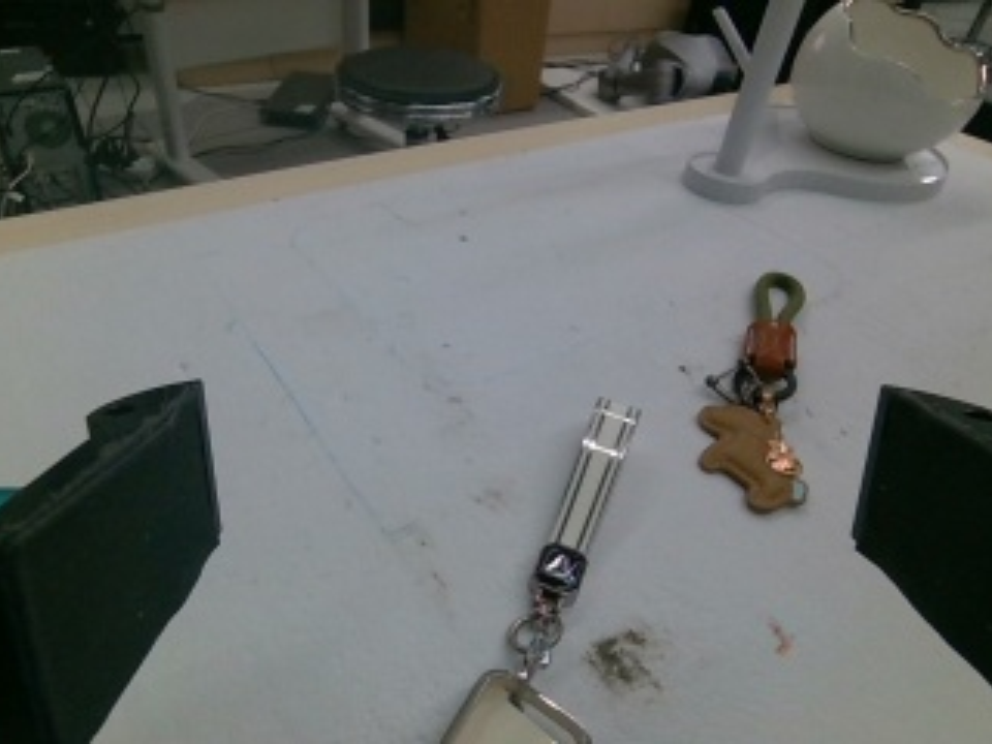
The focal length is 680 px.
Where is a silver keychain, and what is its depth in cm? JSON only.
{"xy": [509, 714], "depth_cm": 18.9}
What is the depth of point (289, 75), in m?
2.394
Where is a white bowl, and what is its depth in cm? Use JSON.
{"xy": [891, 85], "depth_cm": 47.4}
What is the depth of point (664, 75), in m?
2.274
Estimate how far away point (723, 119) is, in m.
0.614
